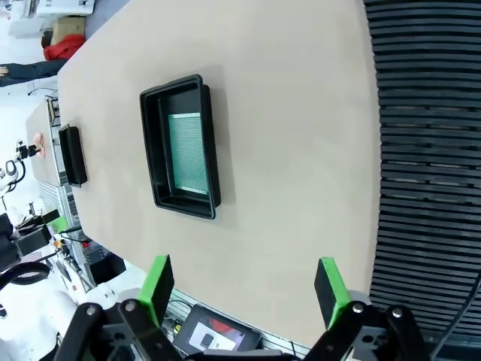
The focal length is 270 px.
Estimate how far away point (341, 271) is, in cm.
29.0
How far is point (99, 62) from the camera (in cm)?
51.3
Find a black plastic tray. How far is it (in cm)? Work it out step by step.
Position in the image: (177, 124)
Edges: (173, 81), (187, 214)
Size in the image = √((187 − 173)² + (214 − 81)²) = 134 px
Actual size ≈ 19.0 cm
Distance = focal length × actual size ÷ size in the image = 270 × 19.0 ÷ 134 = 38.3 cm
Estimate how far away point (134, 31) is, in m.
0.408
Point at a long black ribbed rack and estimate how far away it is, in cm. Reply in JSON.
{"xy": [426, 41], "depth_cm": 15.9}
